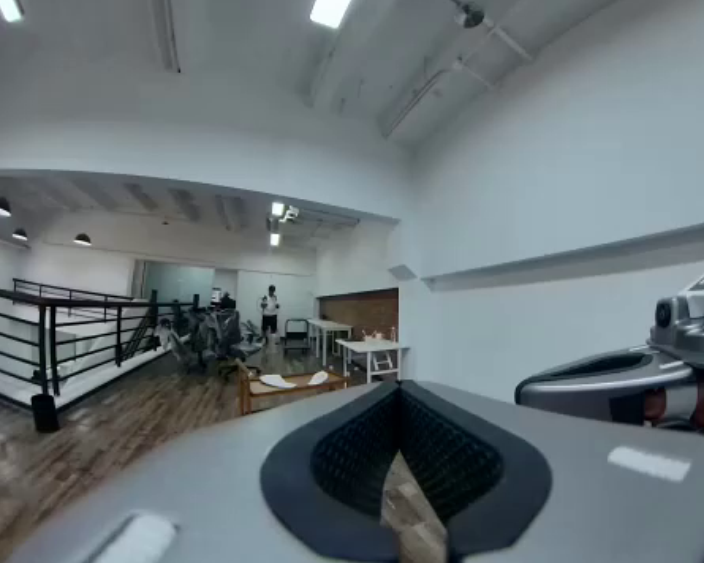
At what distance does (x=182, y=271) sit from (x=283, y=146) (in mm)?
5735

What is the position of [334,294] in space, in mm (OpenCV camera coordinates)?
(-415, 318, 5688)

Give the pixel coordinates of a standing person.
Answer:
[266, 307]

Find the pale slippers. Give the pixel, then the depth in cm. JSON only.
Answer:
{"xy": [276, 380], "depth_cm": 147.0}

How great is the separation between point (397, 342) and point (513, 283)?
154.3cm

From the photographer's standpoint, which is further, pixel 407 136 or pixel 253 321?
pixel 253 321

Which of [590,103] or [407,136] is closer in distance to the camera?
[590,103]

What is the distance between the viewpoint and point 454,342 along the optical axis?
6.906 ft

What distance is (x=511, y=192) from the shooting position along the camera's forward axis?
4.713 feet

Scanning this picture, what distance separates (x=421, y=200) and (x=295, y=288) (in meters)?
4.602

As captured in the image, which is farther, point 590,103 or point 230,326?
point 230,326

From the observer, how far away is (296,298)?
6359 mm

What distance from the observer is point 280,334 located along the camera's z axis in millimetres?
5994

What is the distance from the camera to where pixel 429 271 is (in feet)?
7.520

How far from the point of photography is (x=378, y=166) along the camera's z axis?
8.090 ft

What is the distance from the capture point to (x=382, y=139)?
2507mm

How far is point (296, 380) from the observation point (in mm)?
1573

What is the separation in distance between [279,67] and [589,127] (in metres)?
2.760

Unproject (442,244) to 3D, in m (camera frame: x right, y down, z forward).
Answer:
(0.850, -0.354, 2.134)
